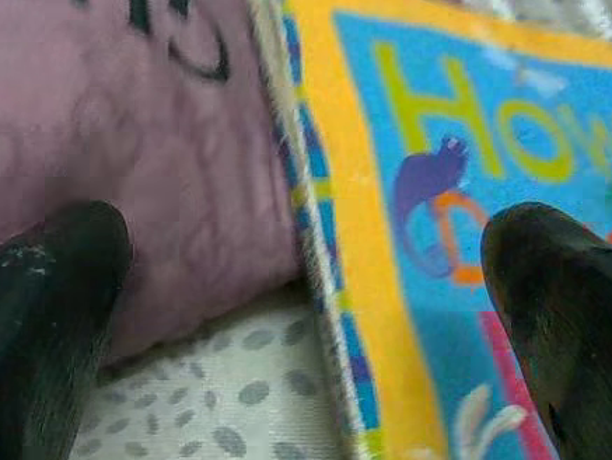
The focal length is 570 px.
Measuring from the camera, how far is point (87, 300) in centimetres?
7.9

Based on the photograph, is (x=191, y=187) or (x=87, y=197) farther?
(x=191, y=187)

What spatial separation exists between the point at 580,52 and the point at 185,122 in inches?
7.48

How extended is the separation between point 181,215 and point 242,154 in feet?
0.081

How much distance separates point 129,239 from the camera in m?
0.107

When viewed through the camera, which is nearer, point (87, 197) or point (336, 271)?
point (87, 197)

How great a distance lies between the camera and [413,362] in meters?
0.134

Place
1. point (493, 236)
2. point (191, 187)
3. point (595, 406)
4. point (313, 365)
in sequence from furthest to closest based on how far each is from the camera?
point (313, 365)
point (191, 187)
point (493, 236)
point (595, 406)

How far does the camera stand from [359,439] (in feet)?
0.400

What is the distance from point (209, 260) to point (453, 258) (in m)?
0.065

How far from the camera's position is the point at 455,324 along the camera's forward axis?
0.472 feet

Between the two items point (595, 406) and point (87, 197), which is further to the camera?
point (87, 197)

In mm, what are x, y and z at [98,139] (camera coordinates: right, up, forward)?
(-39, 17, 105)

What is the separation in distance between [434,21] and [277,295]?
11.3cm

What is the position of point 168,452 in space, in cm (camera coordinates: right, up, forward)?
(-3.2, -5.2, 13.5)

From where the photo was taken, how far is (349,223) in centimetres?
14.5

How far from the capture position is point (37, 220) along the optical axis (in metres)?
0.095

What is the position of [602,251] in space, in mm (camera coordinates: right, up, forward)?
(39, -3, 77)

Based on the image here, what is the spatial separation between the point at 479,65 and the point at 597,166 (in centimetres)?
5.5

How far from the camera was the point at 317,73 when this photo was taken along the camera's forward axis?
0.162 meters

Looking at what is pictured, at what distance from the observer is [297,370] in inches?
6.04

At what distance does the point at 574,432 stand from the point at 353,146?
9.4cm

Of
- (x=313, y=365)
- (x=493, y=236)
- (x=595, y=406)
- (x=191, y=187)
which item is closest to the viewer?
(x=595, y=406)
